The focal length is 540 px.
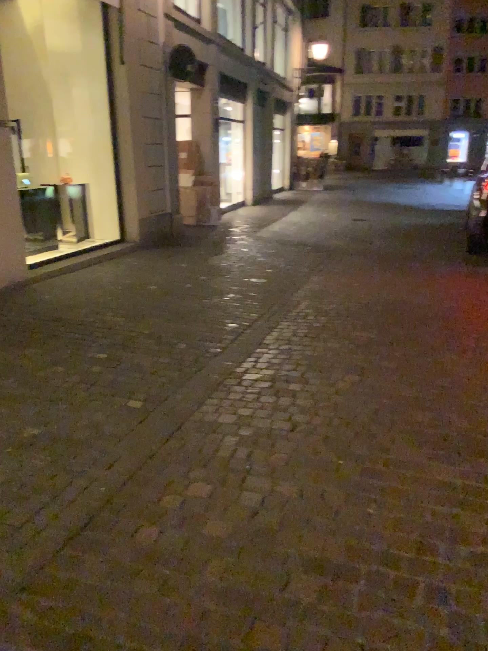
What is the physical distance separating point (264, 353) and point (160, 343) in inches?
34.3

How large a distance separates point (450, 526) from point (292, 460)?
2.53 ft

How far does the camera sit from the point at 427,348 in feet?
13.5

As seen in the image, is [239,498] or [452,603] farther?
[239,498]

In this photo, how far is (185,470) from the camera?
2582 mm

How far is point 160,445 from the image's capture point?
9.29ft

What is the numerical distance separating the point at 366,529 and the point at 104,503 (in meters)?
1.12

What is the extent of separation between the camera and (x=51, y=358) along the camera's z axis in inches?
157

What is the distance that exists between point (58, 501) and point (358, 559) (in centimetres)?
131

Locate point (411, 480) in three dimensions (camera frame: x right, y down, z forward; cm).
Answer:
(76, 73, 242)

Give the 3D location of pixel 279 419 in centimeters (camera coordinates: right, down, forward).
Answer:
(21, 57, 305)

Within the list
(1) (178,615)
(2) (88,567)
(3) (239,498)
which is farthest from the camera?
(3) (239,498)

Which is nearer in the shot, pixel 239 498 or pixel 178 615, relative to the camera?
pixel 178 615

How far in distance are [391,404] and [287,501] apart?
114 centimetres

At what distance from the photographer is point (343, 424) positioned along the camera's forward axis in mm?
2949

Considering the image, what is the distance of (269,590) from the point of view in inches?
71.7

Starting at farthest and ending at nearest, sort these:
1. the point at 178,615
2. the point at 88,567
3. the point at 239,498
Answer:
the point at 239,498 → the point at 88,567 → the point at 178,615

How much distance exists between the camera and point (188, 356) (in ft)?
13.4

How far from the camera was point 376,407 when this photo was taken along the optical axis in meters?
3.15

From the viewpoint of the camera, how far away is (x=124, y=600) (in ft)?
5.92

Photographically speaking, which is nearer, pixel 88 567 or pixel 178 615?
pixel 178 615

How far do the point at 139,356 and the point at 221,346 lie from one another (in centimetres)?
65

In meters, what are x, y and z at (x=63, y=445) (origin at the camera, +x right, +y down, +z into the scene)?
(-0.94, 0.67, 2.83)
